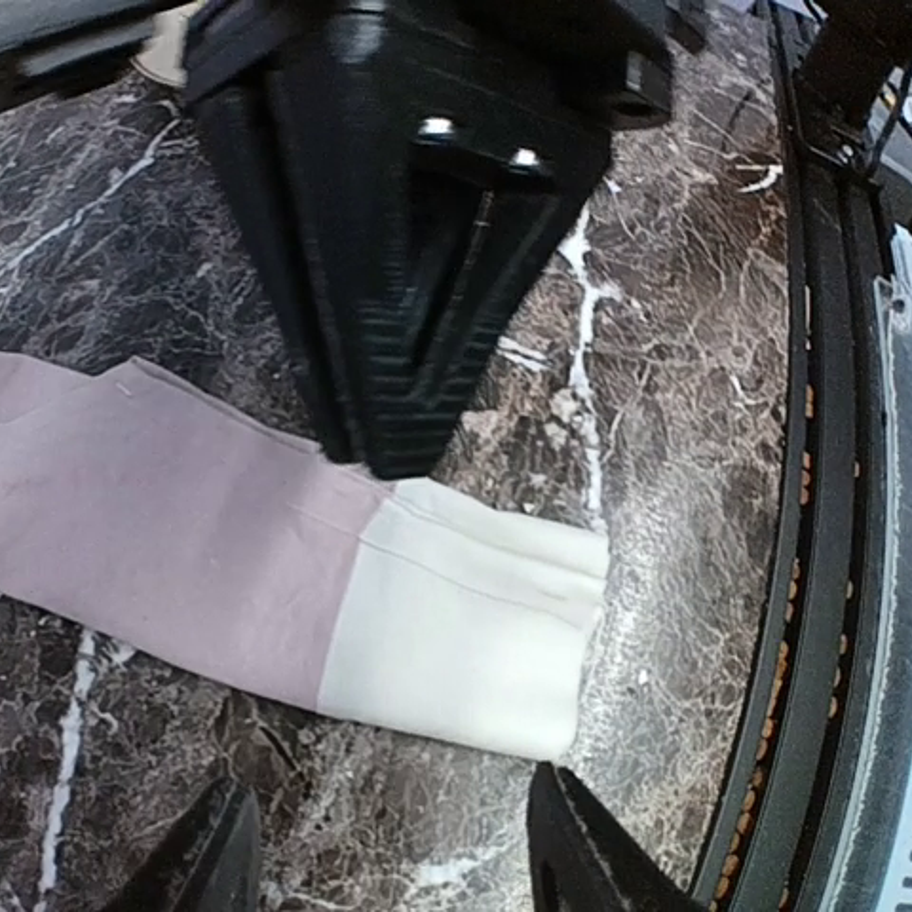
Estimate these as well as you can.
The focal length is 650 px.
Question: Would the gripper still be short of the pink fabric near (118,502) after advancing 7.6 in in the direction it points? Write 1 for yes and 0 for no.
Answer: 0

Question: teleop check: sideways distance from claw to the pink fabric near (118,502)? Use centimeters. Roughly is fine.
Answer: 9 cm left

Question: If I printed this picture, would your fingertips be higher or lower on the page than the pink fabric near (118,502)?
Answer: lower

